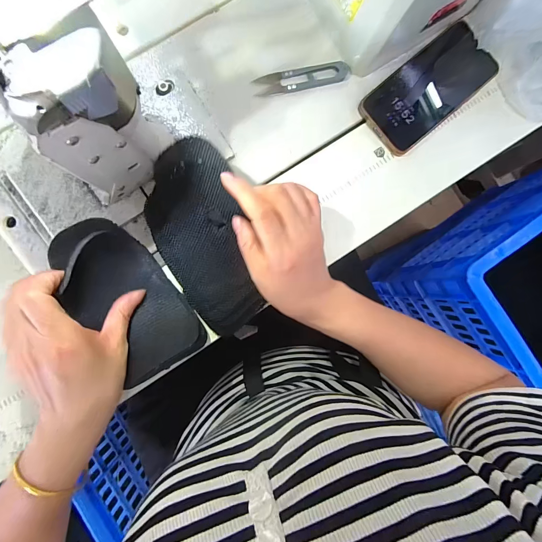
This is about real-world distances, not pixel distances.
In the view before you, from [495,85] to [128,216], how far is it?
1.432 ft

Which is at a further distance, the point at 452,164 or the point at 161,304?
the point at 452,164

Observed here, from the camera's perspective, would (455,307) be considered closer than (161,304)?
No

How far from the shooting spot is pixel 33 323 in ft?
0.733

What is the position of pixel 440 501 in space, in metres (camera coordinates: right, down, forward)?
(0.090, 0.122, 0.164)

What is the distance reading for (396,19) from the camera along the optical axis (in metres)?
0.263

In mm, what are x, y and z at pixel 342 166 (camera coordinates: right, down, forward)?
(82, -119, 352)

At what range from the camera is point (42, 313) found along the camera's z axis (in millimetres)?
222

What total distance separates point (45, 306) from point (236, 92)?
27.0 centimetres

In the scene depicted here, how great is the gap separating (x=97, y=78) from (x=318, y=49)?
262 millimetres

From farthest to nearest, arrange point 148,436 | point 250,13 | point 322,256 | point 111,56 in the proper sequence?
1. point 148,436
2. point 250,13
3. point 322,256
4. point 111,56

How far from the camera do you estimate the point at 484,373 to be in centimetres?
31.4

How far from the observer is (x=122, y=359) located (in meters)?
0.272

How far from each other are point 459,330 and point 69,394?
0.568m

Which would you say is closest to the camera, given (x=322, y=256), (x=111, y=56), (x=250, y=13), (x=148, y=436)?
(x=111, y=56)

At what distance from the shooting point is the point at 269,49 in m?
0.328

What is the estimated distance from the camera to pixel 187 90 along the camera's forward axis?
12.59 inches

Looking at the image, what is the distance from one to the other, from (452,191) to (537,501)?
1.157m

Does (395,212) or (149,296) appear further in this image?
(395,212)

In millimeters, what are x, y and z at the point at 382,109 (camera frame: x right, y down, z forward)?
(124, -179, 343)

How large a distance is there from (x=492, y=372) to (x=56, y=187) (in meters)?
0.476

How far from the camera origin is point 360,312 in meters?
0.305

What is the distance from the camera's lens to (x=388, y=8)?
25.6 centimetres
